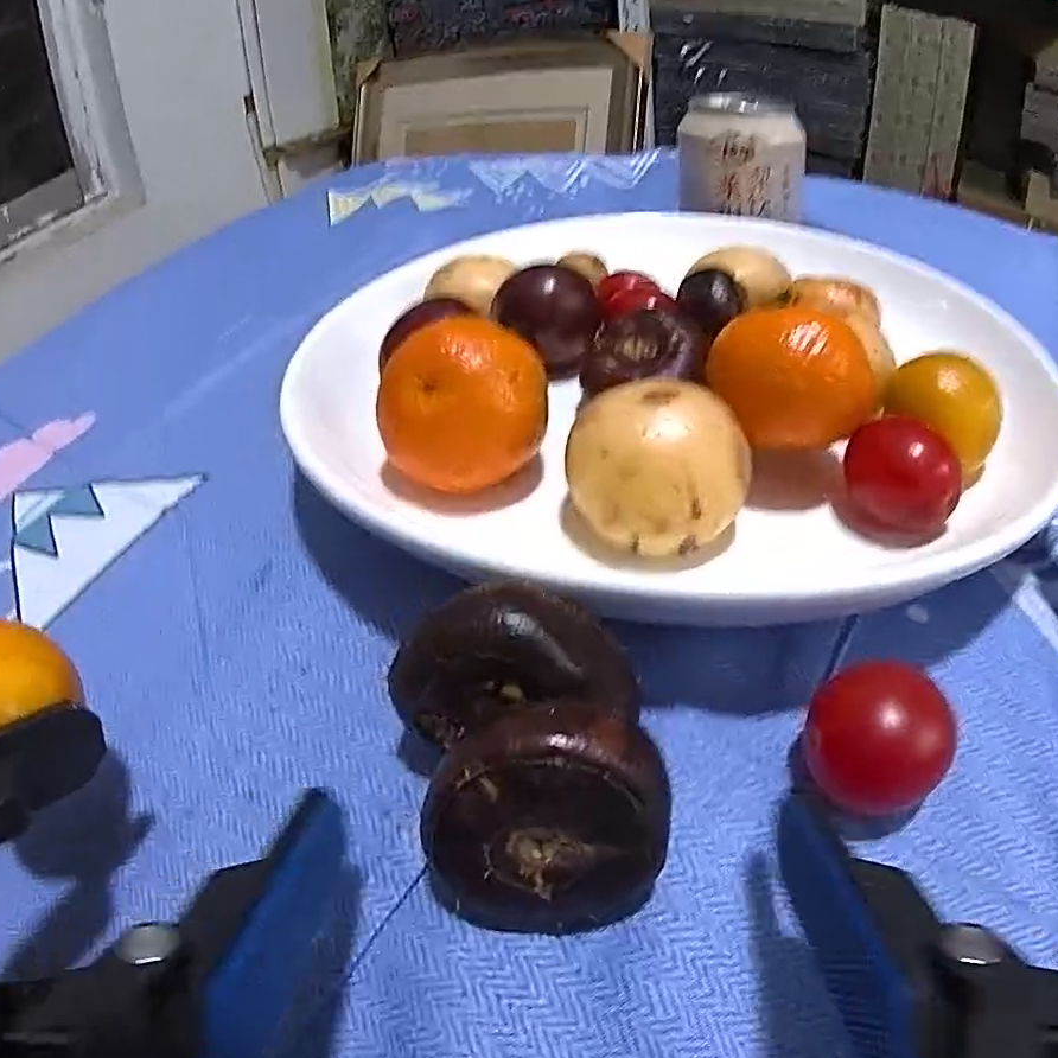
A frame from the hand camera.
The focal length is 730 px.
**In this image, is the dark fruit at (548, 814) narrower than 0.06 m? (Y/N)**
Y.

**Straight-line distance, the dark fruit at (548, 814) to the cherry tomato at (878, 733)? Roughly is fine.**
Looks like 0.06 m.

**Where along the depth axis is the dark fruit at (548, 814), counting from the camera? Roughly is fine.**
0.11 m or so.

